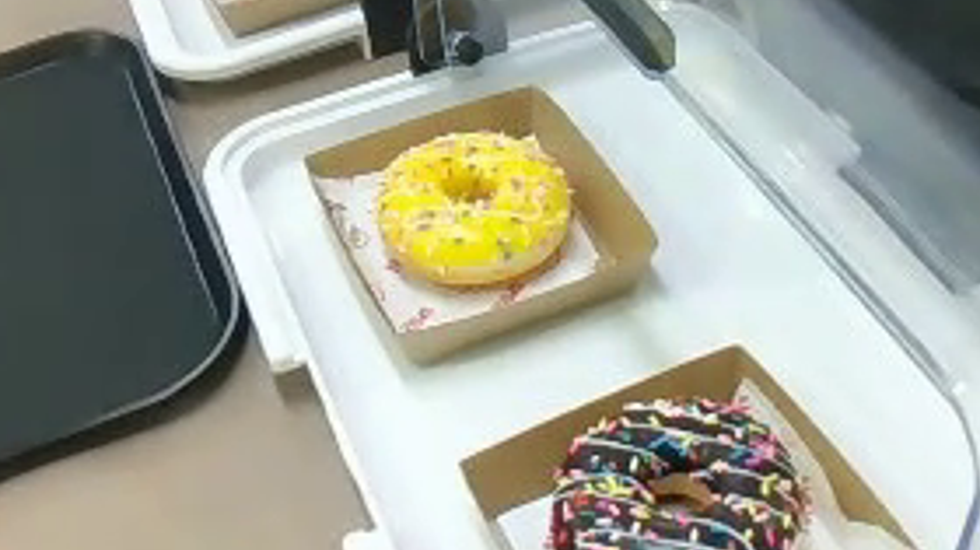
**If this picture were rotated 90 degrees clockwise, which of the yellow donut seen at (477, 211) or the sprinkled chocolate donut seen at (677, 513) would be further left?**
The sprinkled chocolate donut.

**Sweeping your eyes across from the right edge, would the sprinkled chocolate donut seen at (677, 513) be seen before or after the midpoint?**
Before.

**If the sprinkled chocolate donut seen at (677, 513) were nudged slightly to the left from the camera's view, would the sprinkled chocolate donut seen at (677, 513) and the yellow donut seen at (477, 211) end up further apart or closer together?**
Closer together.

